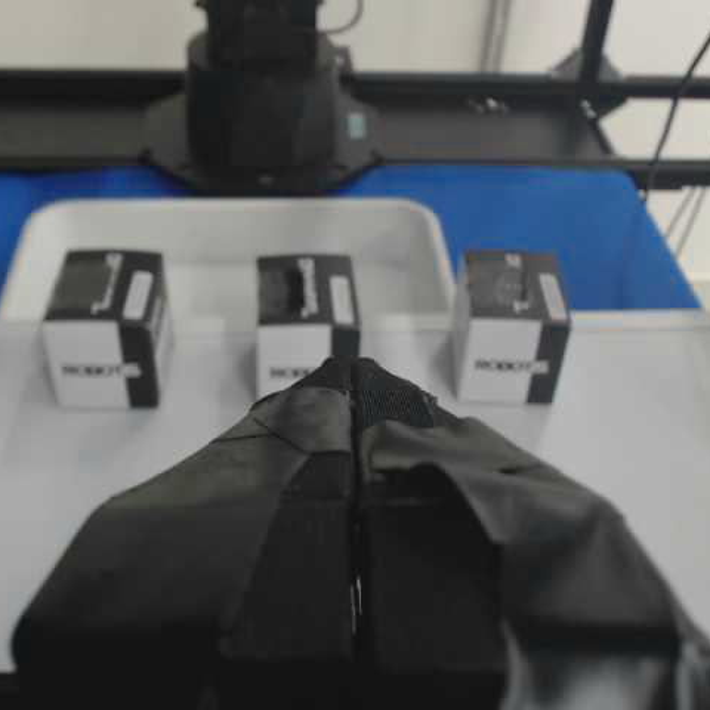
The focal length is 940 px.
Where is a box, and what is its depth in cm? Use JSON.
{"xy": [108, 321], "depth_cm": 43.6}
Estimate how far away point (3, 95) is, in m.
0.901
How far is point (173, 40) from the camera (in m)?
1.550
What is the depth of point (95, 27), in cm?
152.8
